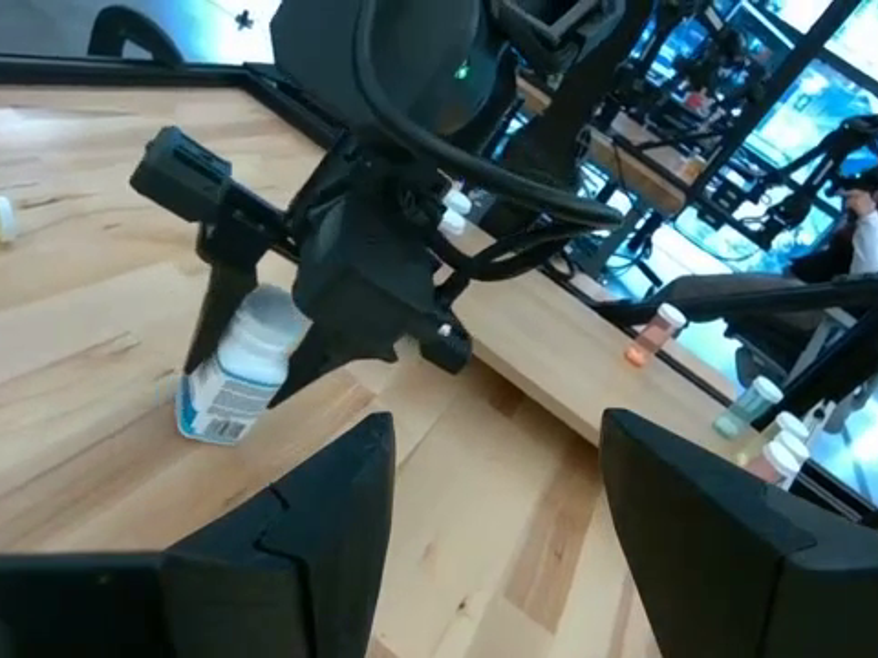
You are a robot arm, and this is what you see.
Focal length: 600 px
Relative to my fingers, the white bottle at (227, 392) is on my left.
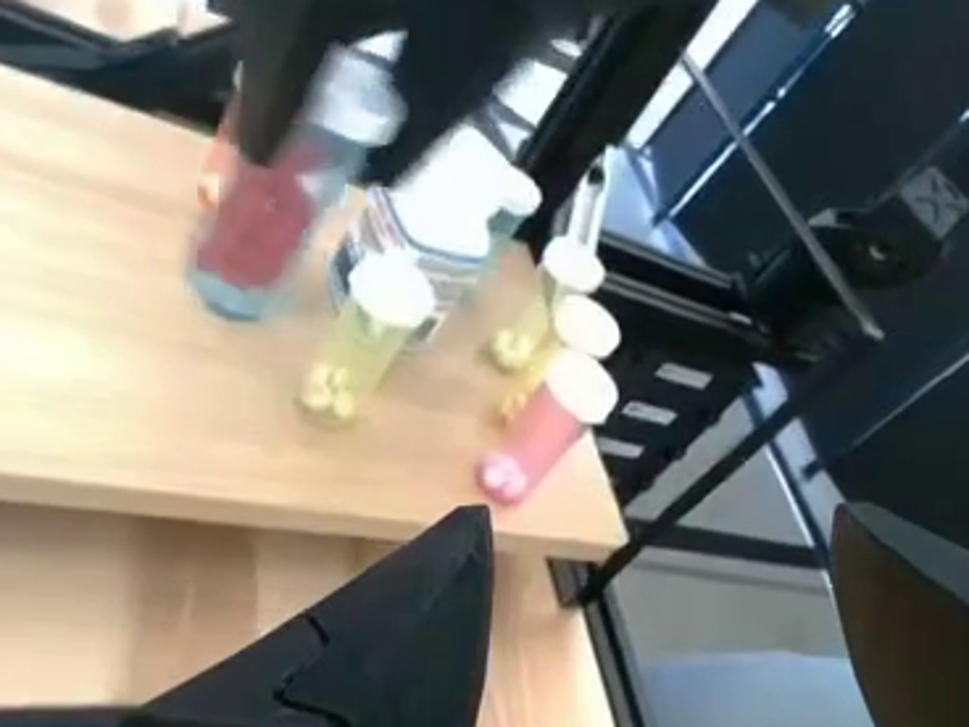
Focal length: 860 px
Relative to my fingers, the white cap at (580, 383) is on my left.
